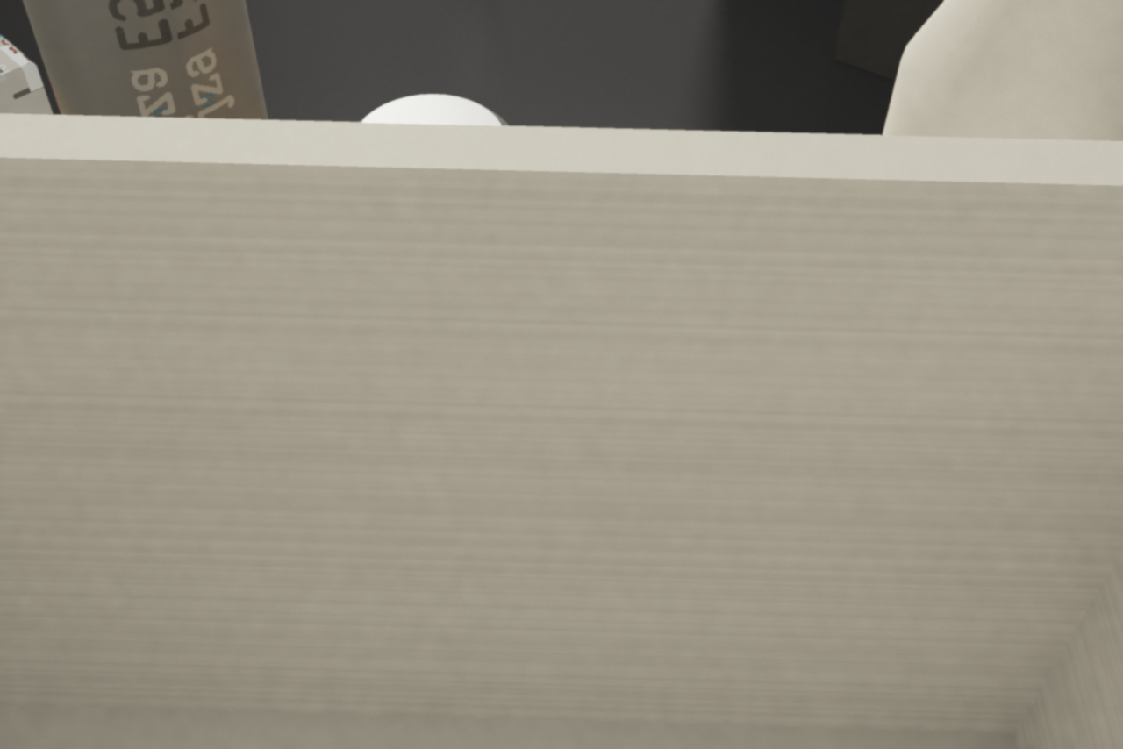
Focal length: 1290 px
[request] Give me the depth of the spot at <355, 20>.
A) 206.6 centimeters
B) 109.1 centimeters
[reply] A
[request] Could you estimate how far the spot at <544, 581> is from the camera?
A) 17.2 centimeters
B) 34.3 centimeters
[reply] B
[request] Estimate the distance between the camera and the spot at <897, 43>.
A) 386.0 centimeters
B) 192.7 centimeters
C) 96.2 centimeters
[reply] B
